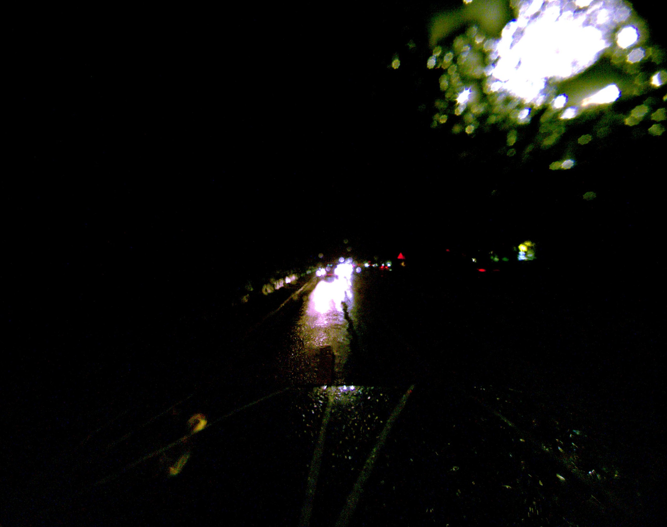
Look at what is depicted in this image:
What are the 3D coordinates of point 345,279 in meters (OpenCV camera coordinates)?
(1.03, 1.34, 22.80)

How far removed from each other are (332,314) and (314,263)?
108 ft

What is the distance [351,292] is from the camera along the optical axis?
13022 mm

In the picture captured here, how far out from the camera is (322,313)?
26.4 ft

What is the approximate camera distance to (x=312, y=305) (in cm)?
952

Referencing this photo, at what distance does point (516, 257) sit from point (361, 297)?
231ft

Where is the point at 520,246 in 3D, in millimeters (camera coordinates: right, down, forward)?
(54644, -5867, 68735)

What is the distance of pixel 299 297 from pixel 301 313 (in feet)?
12.0

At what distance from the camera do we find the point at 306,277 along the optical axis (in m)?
23.0

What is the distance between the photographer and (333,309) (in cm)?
856

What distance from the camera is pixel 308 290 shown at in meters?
14.8

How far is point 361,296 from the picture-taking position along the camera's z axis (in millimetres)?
11597

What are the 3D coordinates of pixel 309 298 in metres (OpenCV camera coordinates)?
(-1.25, 1.57, 11.48)

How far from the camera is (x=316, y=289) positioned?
15161 mm

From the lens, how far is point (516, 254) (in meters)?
63.3
